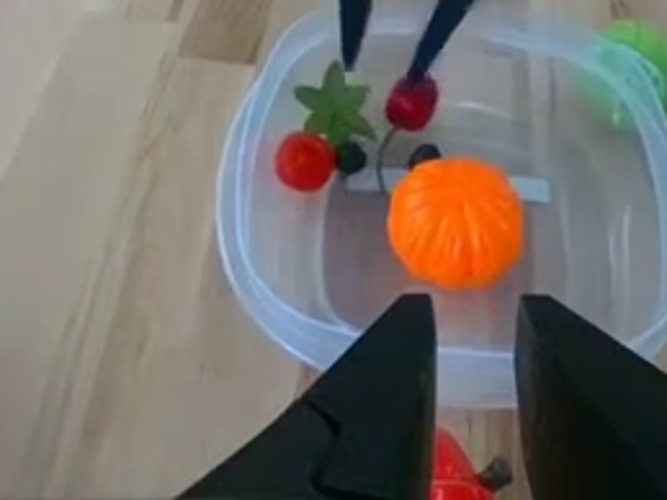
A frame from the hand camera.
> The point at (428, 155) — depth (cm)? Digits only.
35.6
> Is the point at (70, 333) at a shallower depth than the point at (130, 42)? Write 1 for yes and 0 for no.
1
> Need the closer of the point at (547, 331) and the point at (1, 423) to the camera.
point at (547, 331)
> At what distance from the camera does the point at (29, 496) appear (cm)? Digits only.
28.6
